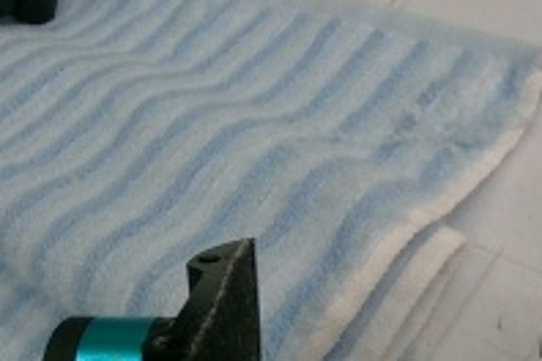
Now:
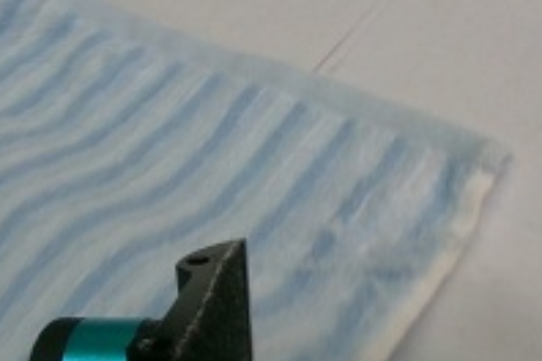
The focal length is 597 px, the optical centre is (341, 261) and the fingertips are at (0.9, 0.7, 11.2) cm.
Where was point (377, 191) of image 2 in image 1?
[448, 89]
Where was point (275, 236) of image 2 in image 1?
[362, 125]
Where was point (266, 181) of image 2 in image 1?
[351, 88]
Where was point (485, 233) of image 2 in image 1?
out of view
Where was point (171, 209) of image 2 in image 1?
[270, 112]
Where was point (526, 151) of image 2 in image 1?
out of view
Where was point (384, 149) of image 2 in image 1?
[453, 59]
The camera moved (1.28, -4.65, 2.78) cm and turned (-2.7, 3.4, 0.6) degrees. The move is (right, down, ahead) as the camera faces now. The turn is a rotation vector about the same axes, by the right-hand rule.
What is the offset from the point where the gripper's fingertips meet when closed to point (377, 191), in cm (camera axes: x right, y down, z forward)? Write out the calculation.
Same point in image 1: (448, 89)
Lens distortion: small
With the camera's turn undone = (448, 89) rotated by (2.7, -3.4, -0.6) degrees = (411, 59)
Shift in y = 59 − 191 = -132 px
Pixels from centre = 59 − 261 = -202 px
Depth = (focal length × move down − pixels from centre × move ahead) ÷ shift = (597 × (-4.65) − (-202) × 2.78) ÷ (-132) = (-2776.05 − (-561.56)) ÷ (-132) = -2214.49 ÷ (-132) = 16.8 cm
Right of the camera = (x − centre x) × depth ÷ focal length = (377 − 341) × 16.8 ÷ 597 = 1.0 cm
Down from the camera = (y − centre y) × depth ÷ focal length = (191 − 261) × 16.8 ÷ 597 = -2.0 cm
Offset = (right, down, depth) − fingertips = (1.0, -2.0, 16.8) − (0.9, 0.7, 11.2) = (0.1, -2.7, 5.6) cm
Would closing now pinch that exact spot? no
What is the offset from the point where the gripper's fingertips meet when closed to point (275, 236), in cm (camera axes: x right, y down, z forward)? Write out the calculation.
Same point in image 1: (362, 125)
Lens distortion: small
With the camera's turn undone = (362, 125) rotated by (2.7, -3.4, -0.6) degrees = (325, 95)
Shift in y = 95 − 236 = -141 px
Pixels from centre = 95 − 261 = -166 px
Depth = (focal length × move down − pixels from centre × move ahead) ÷ shift = (597 × (-4.65) − (-166) × 2.78) ÷ (-141) = (-2776.05 − (-461.48)) ÷ (-141) = -2314.57 ÷ (-141) = 16.4 cm
Right of the camera = (x − centre x) × depth ÷ focal length = (275 − 341) × 16.4 ÷ 597 = -1.8 cm
Down from the camera = (y − centre y) × depth ÷ focal length = (236 − 261) × 16.4 ÷ 597 = -0.7 cm
Offset = (right, down, depth) − fingertips = (-1.8, -0.7, 16.4) − (0.9, 0.7, 11.2) = (-2.7, -1.4, 5.2) cm
Would closing now pinch that exact spot? no
